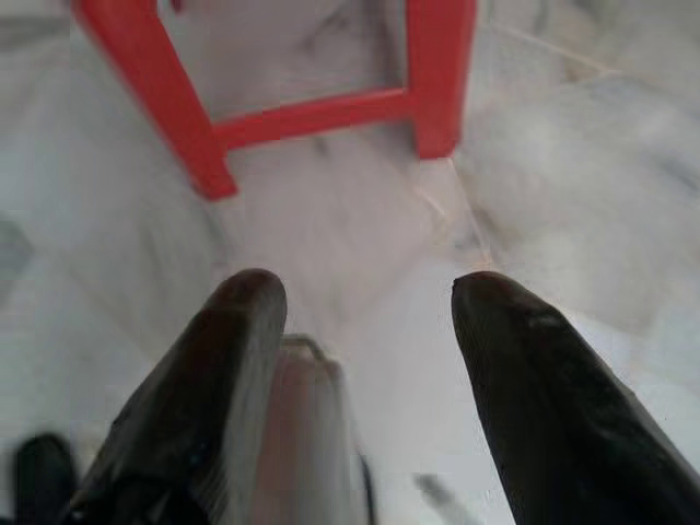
### distance the spot at pixel 362,271 and the spot at pixel 161,300
a: 100 cm
b: 25 cm
c: 50 cm
b

### depth of the spot at pixel 158,56
a: 96 cm
b: 67 cm
c: 46 cm
d: 32 cm
d

### Could you estimate how far the spot at pixel 389,435 is from the camera?
a: 17 cm
b: 29 cm
c: 49 cm
c

### Can you see whether the spot at pixel 574,67 or the spot at pixel 455,111 is farther from the camera?
a: the spot at pixel 574,67
b: the spot at pixel 455,111
a

